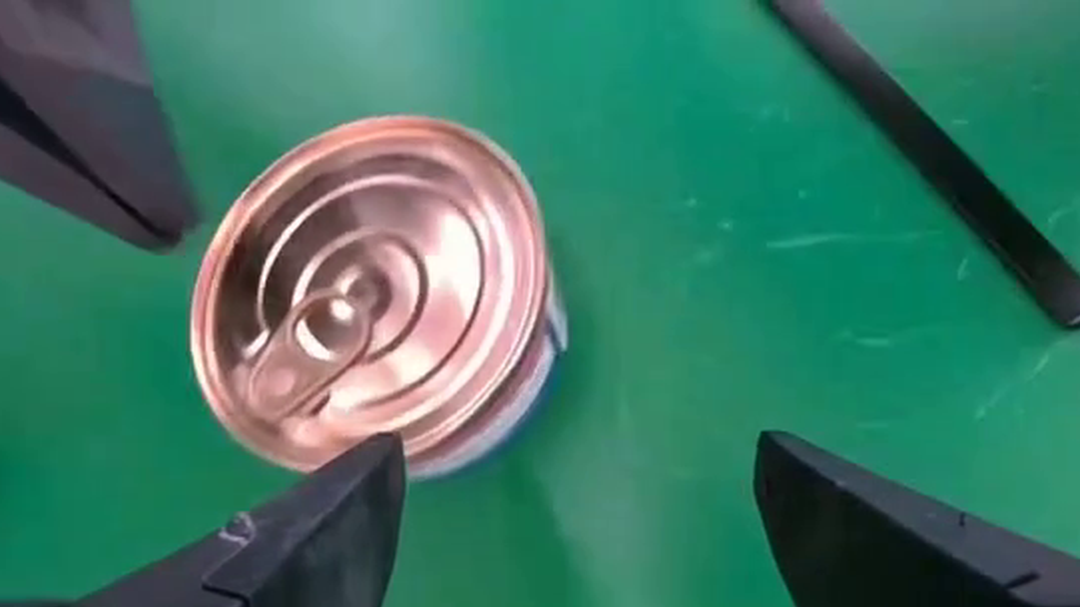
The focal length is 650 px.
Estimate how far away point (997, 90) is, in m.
0.168
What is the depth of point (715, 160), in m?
0.182
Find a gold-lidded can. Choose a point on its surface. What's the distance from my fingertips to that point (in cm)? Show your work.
Where the fingertips would meet: at (594, 467), depth ≈ 10.9 cm
Gold-lidded can: at (374, 290), depth ≈ 14.7 cm
Forward = object depth - fingertip depth = 14.7 - 10.9 = 3.8 cm
Right of the fingertips ≈ -4.6 cm
Down from the fingertips ≈ -3.3 cm
Total distance = sqrt(forward^2 + right^2 + down^2) = sqrt(3.8^2 + (-4.6)^2 + (-3.3)^2) = 6.8 cm
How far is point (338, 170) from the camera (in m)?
0.155
